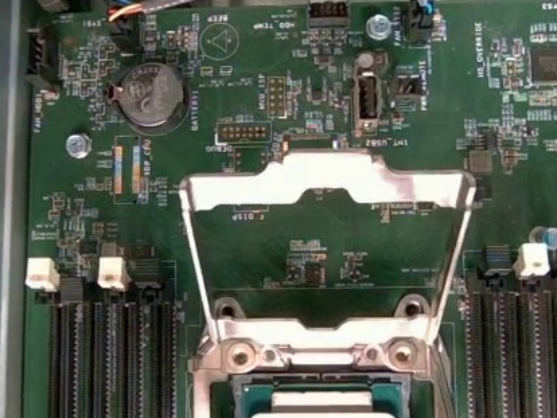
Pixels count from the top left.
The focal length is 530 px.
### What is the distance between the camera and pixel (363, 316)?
Its depth is about 6.2 inches.

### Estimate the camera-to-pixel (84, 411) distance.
About 6.2 inches.

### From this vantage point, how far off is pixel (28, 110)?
That's 6.7 inches.

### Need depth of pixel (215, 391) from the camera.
I'd say 6.1 inches.

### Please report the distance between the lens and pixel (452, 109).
Approximately 6.5 inches.

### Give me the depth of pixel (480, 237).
Pixel (480, 237) sits about 6.3 inches away.

